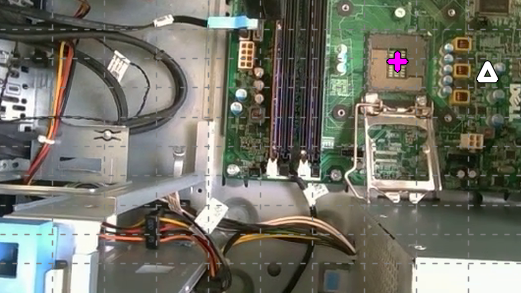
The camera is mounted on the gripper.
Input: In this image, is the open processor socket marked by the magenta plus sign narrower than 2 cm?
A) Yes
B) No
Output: B) No
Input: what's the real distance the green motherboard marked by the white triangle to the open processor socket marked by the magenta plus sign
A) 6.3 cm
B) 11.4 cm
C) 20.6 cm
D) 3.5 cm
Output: A) 6.3 cm
